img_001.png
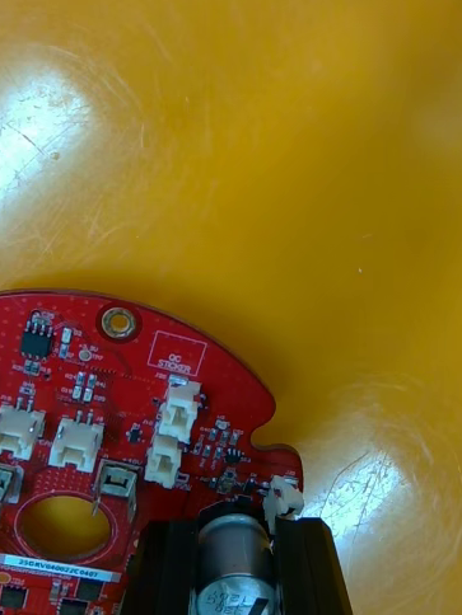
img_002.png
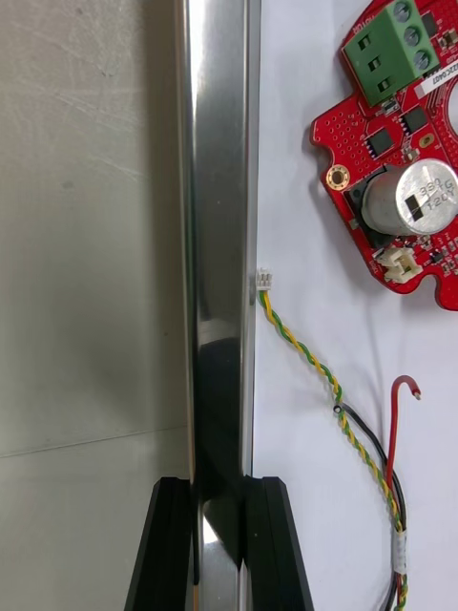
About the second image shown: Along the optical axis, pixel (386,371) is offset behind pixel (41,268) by 0.04m.
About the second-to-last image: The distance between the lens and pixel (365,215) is 0.10m.
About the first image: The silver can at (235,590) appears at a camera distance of 0.09m.
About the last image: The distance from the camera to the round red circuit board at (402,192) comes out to 0.08m.
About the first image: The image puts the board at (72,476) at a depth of 0.10m.
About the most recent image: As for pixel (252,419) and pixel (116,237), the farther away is pixel (252,419).
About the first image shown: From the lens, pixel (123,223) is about 0.10m away.
